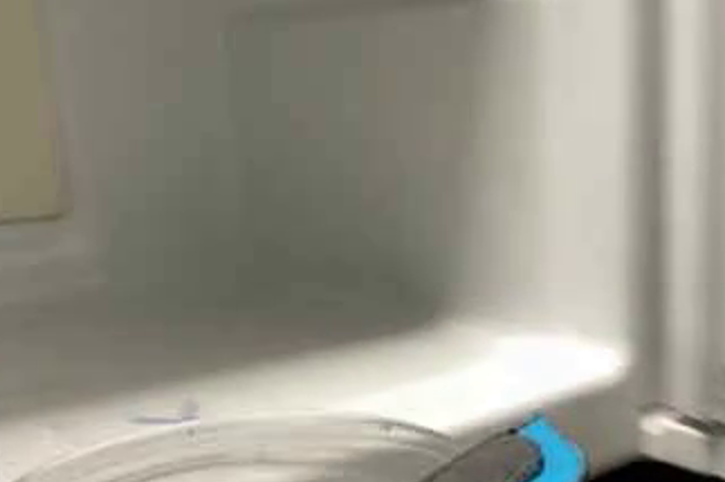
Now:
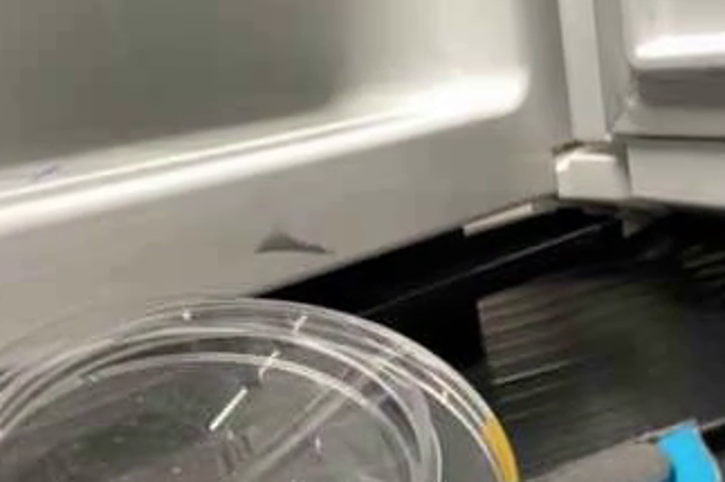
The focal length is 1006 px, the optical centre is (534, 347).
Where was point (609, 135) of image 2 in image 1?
[699, 414]
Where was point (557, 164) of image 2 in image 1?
[644, 422]
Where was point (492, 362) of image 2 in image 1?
out of view
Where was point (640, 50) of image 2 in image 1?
out of view
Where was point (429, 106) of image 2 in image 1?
[534, 362]
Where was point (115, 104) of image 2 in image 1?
[222, 272]
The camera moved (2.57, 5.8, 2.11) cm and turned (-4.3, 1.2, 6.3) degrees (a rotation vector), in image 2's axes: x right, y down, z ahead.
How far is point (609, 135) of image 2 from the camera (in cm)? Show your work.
Match in image 1: (699, 414)
Lens distortion: small
Without the rotation = (699, 414) rotated by (4.3, -1.2, -6.3) degrees = (679, 321)
Disparity in y = 321 - 135 = 186 px
Pixels from centre = 321 - 347 = -26 px
Depth = (focal length * move down - pixels from centre * move ahead) / disparity = (1006 * 5.8 - (-26) * 2.11) / 186 = (5834.8 - (-54.86)) / 186 = 5889.66 / 186 = 31.7 cm
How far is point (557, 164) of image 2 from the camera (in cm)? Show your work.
Match in image 1: (644, 422)
Lens distortion: small
Without the rotation = (644, 422) rotated by (4.3, -1.2, -6.3) degrees = (626, 335)
Disparity in y = 335 - 164 = 171 px
Pixels from centre = 335 - 347 = -12 px
Depth = (focal length * move down - pixels from centre * move ahead) / disparity = (1006 * 5.8 - (-12) * 2.11) / 171 = (5834.8 - (-25.32)) / 171 = 5860.12 / 171 = 34.3 cm
